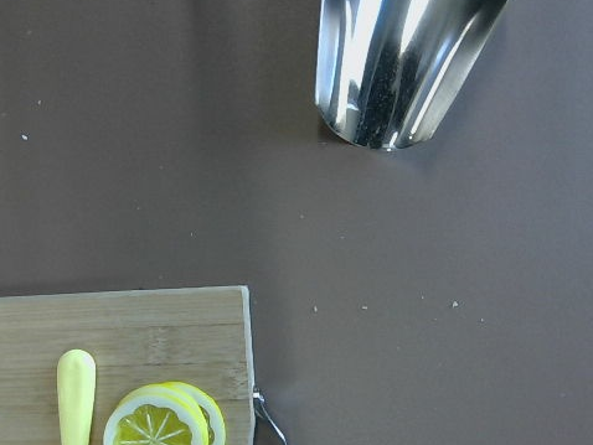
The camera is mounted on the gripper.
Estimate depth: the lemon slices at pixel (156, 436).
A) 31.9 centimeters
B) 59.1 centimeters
A
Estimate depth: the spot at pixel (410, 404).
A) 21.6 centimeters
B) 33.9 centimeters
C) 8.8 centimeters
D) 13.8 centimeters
B
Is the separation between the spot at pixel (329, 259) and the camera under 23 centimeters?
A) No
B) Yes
A
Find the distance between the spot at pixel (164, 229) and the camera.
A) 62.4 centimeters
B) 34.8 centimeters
B
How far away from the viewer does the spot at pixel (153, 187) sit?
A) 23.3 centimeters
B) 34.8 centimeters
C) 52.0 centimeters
B
